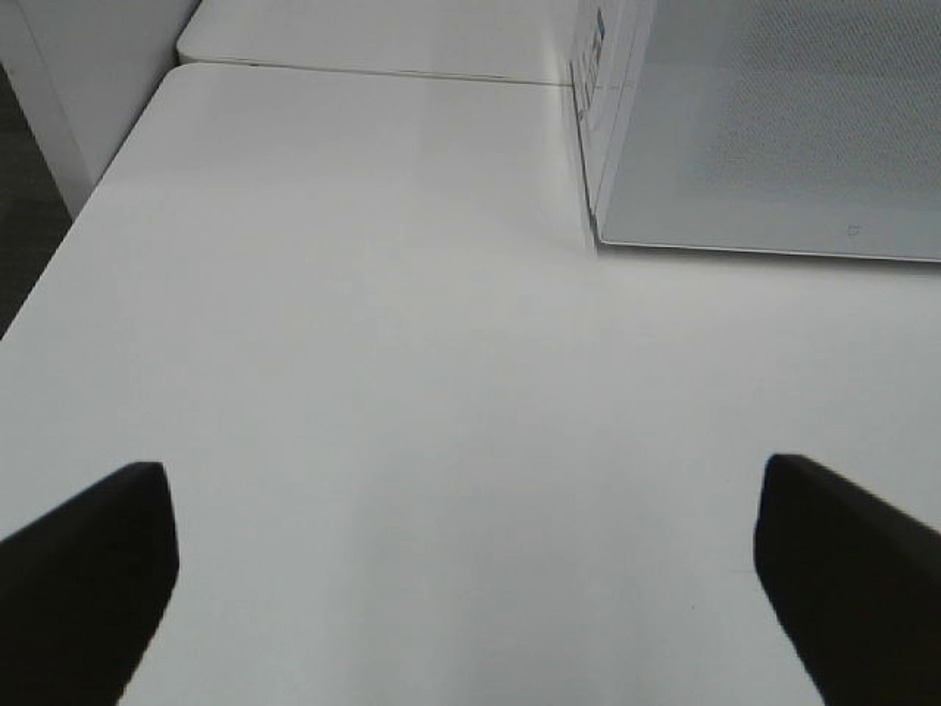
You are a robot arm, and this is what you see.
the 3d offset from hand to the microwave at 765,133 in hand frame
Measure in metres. Relative to the jaws and in their own frame, the microwave at 765,133 is 0.194 m to the right, 0.019 m up and 0.371 m forward.
